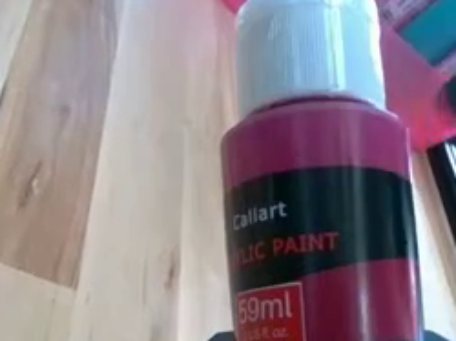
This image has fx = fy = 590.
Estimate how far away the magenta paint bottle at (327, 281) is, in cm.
8.9
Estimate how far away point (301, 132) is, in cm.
8.8
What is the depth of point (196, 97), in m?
0.33
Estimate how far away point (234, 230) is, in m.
0.09
